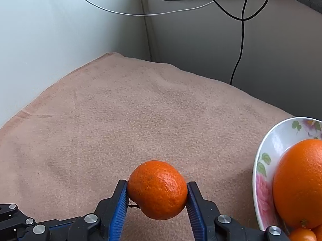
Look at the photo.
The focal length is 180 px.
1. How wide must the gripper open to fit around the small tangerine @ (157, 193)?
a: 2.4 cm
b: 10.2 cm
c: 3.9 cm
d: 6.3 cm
c
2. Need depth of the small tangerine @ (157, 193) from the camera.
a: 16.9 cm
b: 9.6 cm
b
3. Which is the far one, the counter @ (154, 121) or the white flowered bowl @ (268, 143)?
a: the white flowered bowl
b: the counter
b
